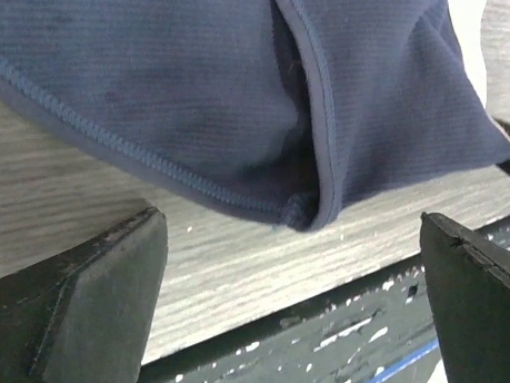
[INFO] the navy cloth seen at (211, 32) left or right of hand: left
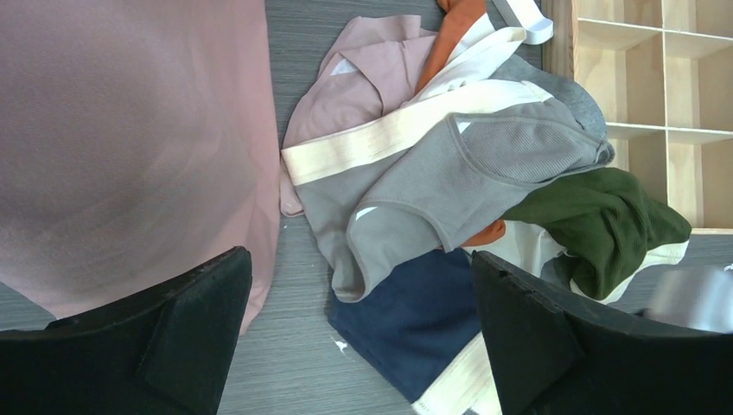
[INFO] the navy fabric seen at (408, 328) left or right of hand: right
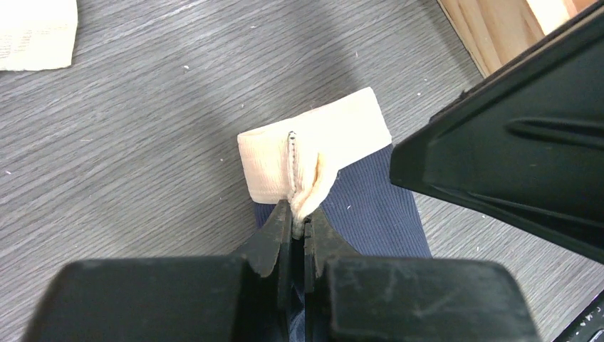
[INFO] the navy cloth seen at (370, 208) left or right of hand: right
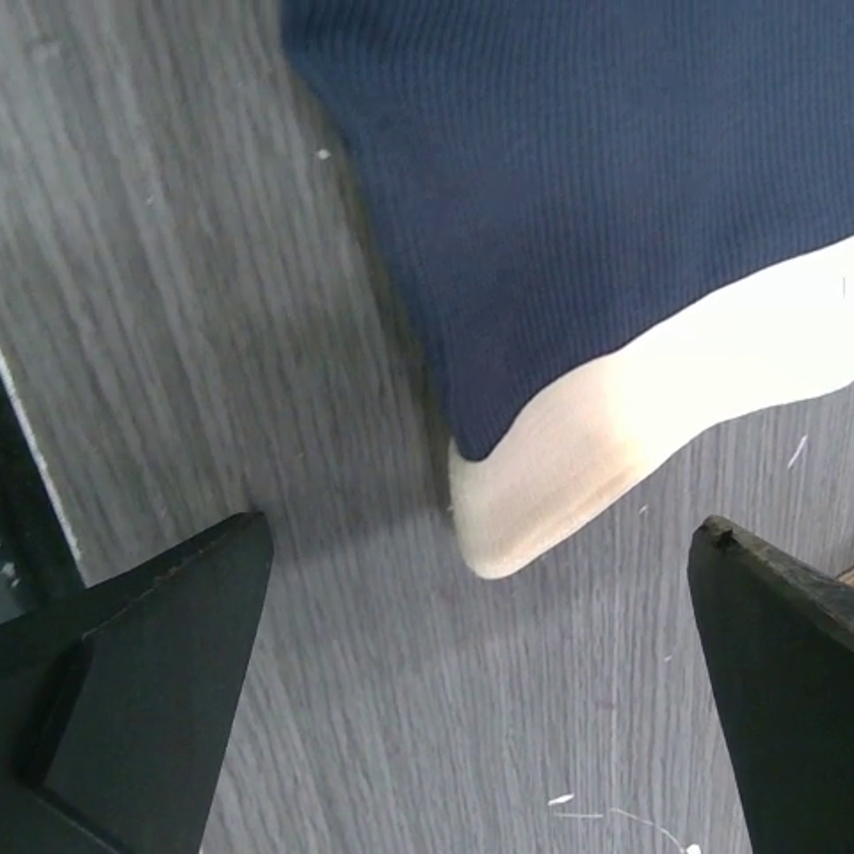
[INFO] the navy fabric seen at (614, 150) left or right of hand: right
